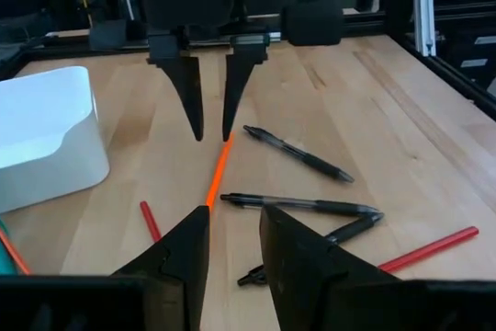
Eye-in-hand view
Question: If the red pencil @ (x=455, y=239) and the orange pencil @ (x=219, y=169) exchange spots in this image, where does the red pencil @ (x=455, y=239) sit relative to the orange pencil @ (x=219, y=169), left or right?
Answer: Left

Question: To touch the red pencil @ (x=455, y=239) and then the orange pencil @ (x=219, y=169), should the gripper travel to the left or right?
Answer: Left

